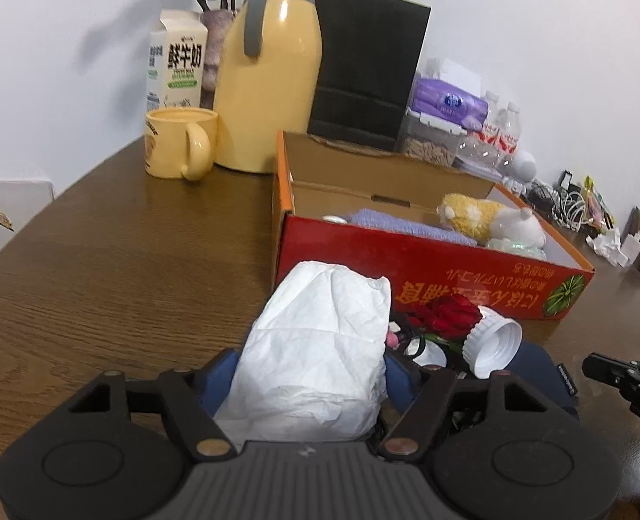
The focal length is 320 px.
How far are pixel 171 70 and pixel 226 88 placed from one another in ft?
0.395

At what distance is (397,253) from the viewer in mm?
199

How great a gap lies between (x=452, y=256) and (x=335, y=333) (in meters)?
0.118

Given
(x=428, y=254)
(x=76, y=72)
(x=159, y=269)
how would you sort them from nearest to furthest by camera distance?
(x=428, y=254) → (x=159, y=269) → (x=76, y=72)

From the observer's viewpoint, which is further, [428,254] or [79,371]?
[428,254]

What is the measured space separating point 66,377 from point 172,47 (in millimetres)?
452

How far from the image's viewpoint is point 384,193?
1.391 feet

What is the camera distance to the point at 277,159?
26.4 centimetres

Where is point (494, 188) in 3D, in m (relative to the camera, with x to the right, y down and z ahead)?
(0.266, -0.110, 0.429)

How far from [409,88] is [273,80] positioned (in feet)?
0.865

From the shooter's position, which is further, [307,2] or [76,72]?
[76,72]

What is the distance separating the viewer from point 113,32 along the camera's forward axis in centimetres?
45.1

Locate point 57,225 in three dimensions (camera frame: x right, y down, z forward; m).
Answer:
(-0.258, -0.038, 0.238)

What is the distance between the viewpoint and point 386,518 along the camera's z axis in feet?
0.124

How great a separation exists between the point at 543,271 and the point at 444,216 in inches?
5.73

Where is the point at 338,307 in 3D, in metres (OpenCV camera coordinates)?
(0.008, 0.020, 0.136)

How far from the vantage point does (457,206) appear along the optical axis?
1.144 ft

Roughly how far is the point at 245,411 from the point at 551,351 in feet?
0.931

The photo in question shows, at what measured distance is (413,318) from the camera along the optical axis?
0.693 feet

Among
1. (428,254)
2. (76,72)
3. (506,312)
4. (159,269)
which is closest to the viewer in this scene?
(428,254)

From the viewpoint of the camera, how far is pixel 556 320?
28.4cm

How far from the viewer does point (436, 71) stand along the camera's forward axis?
0.514 m

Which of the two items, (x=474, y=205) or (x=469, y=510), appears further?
(x=474, y=205)
